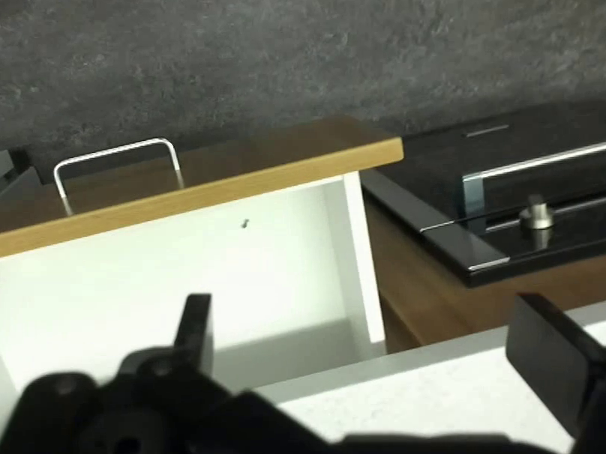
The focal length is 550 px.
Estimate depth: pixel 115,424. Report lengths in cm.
10.7 cm
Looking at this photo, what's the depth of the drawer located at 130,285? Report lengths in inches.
21.6 in
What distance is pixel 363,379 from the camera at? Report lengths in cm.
45.4 cm
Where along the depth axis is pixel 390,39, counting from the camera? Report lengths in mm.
1267 mm
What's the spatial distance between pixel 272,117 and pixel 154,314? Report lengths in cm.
79.0 cm
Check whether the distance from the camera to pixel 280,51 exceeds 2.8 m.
nope
